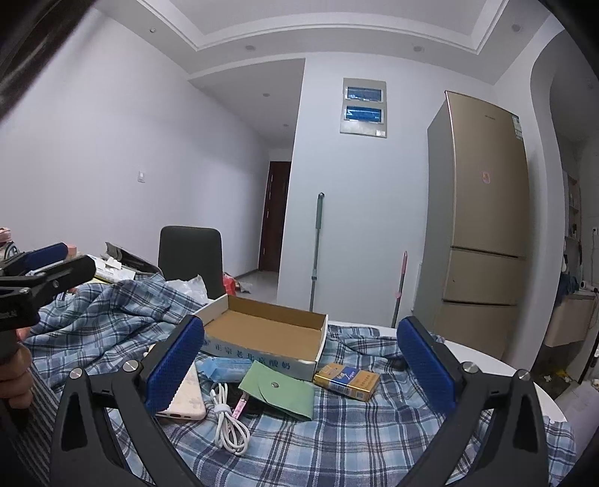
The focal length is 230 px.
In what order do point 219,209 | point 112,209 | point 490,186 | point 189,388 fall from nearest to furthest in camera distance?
point 189,388 < point 490,186 < point 112,209 < point 219,209

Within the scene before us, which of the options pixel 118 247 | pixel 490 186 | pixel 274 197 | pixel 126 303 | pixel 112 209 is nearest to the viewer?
pixel 126 303

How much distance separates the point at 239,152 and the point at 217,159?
575mm

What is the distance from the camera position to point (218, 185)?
279.4 centimetres

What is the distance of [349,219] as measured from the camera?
1.46 m

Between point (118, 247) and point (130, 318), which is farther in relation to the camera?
point (118, 247)

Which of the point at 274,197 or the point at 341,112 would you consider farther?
the point at 274,197

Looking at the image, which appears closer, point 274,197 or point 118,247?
point 118,247

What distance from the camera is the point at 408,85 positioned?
4.149 feet

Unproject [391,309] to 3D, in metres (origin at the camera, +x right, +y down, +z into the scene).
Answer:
(0.620, 0.399, 1.414)

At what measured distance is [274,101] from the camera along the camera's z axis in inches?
93.20

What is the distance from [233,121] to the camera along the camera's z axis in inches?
108.86

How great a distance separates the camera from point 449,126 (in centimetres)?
84.4

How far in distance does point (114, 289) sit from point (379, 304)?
1439mm

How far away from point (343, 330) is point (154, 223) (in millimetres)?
2004

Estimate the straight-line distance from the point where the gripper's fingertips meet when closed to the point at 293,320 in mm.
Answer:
381

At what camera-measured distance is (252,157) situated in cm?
359.9

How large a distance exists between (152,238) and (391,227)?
78.59 inches

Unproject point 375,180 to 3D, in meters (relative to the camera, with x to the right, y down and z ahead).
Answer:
(0.502, -0.456, 1.399)

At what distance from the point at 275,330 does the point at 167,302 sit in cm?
23.4

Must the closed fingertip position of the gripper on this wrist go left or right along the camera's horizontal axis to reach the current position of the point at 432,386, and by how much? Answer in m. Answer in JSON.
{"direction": "right", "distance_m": 0.050}

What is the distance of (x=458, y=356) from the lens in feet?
1.22

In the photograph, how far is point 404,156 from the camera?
4.376ft

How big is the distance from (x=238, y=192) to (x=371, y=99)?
246.1cm

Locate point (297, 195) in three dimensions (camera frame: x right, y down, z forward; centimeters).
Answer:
(-0.7, -36.8, 152.8)

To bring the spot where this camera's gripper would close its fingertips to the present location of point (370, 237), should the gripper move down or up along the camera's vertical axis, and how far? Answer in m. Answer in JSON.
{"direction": "up", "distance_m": 0.117}

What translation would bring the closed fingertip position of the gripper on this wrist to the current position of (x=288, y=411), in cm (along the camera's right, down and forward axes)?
(-1.3, 15.3, 9.3)
